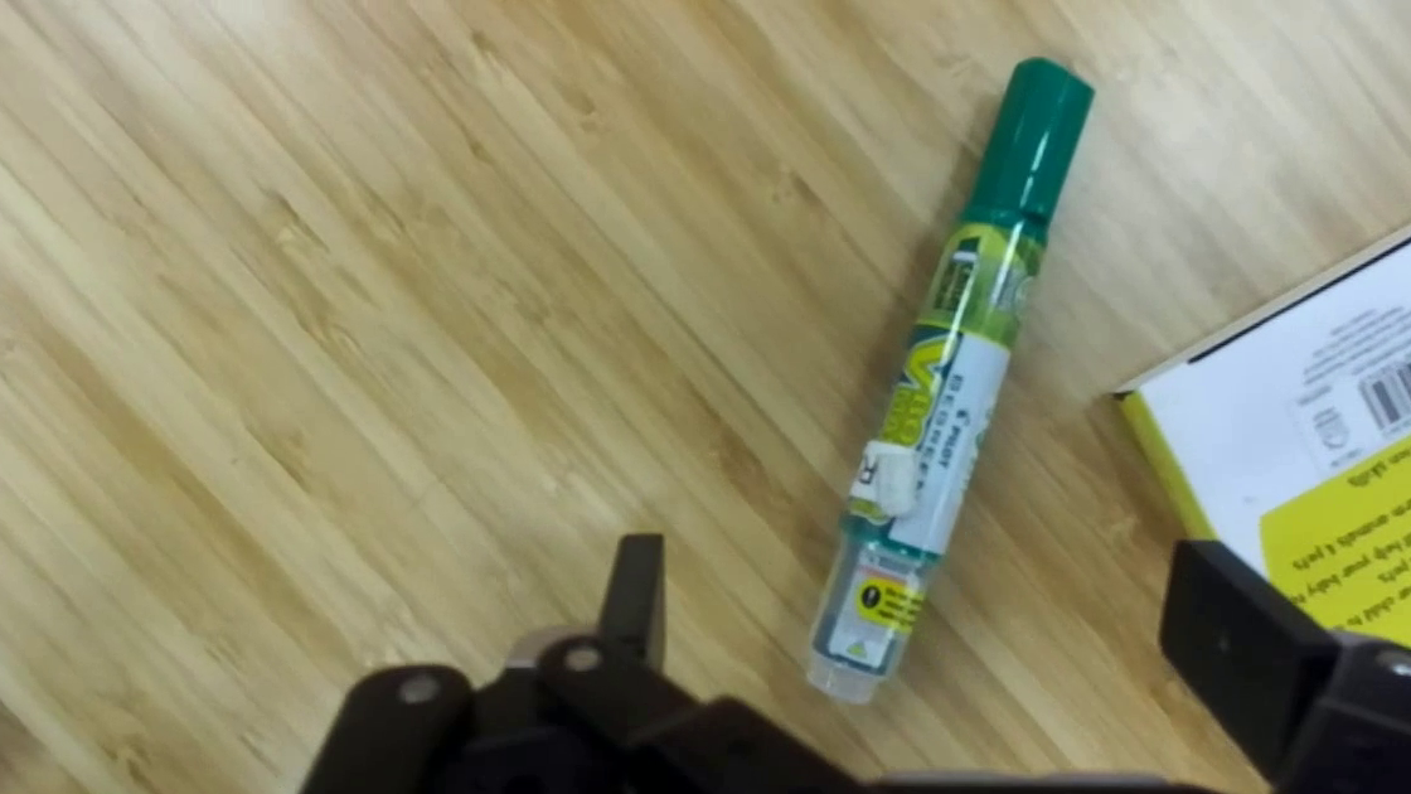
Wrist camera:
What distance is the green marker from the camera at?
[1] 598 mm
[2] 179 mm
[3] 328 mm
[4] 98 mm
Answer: 2
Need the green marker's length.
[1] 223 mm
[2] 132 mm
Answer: 2
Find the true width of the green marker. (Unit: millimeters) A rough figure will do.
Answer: 19 mm.
